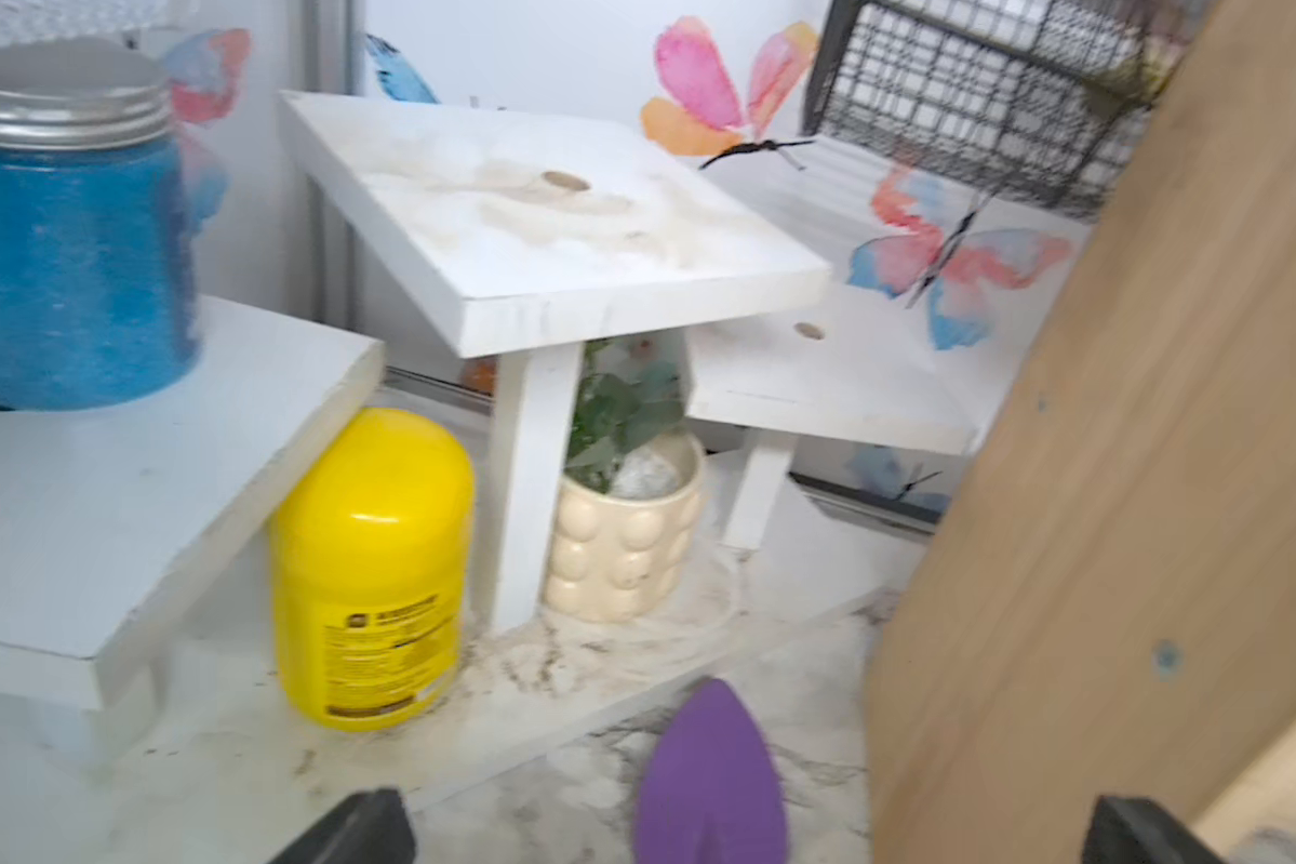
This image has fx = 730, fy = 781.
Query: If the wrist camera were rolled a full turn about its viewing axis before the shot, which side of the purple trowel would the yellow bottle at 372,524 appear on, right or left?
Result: left
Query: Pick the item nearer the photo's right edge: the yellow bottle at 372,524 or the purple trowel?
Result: the purple trowel
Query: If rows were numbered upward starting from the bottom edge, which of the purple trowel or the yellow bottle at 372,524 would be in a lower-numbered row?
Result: the purple trowel
